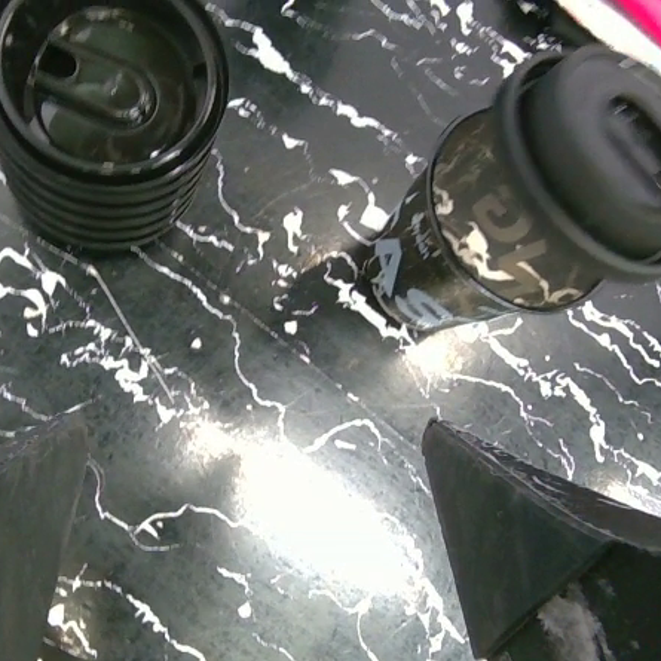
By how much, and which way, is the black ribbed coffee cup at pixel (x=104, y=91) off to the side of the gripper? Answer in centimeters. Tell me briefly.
6.2 centimetres left, roughly.
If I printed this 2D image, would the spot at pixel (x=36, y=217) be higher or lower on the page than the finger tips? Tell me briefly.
The spot at pixel (x=36, y=217) is higher in the 2D image.
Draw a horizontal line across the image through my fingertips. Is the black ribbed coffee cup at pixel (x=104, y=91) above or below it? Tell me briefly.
The black ribbed coffee cup at pixel (x=104, y=91) appears above the fingertips in the image.
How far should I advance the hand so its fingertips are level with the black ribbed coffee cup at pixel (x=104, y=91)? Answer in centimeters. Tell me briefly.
14.2 centimetres ahead.
